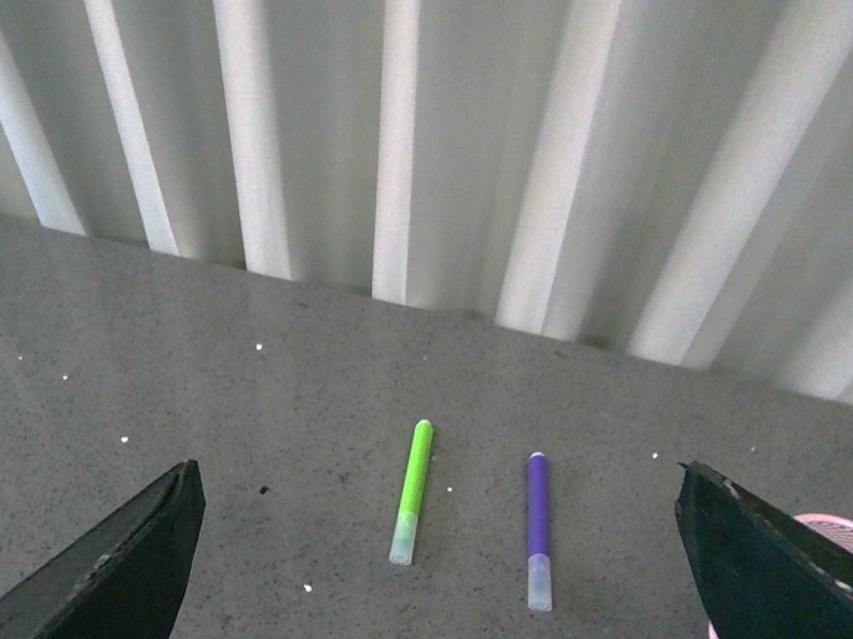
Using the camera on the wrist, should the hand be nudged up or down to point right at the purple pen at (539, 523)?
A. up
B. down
B
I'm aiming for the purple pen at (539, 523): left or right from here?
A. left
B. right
B
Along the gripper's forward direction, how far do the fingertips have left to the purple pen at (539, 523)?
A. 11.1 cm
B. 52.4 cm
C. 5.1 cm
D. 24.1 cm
D
